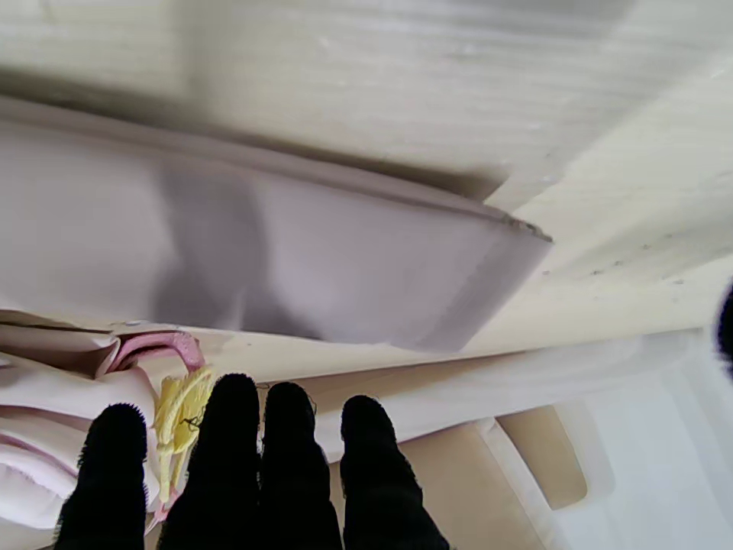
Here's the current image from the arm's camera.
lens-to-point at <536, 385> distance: 605 millimetres.
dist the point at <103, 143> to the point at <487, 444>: 569 millimetres.
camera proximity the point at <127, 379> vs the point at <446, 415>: The point at <127, 379>.
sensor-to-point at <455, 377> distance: 567 millimetres.
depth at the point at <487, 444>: 550 millimetres.
